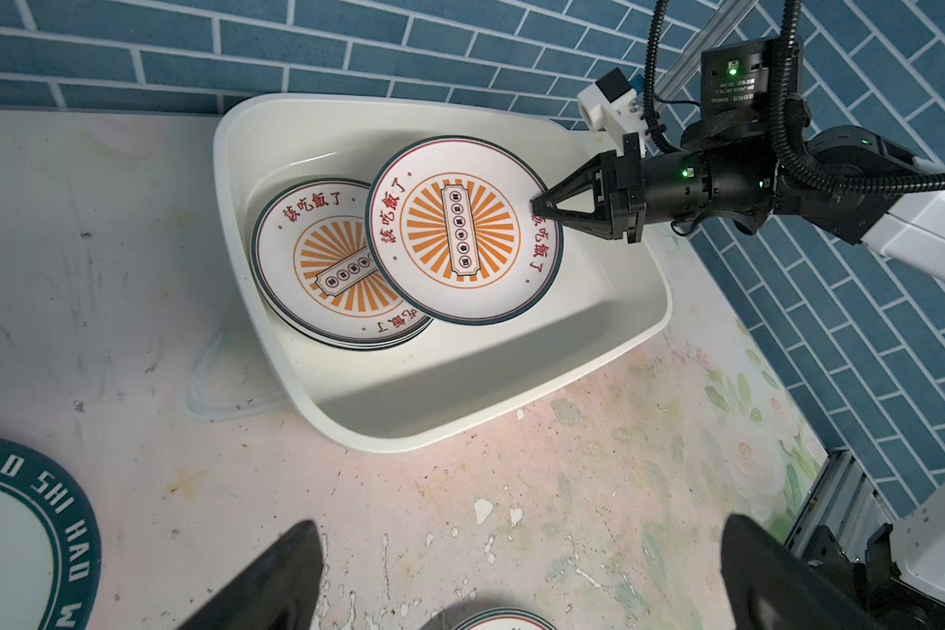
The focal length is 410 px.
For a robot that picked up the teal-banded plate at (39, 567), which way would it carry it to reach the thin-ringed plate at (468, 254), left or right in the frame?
right
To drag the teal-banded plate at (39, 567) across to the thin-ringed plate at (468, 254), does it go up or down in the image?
up
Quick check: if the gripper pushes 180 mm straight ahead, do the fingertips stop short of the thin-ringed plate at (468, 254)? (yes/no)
yes
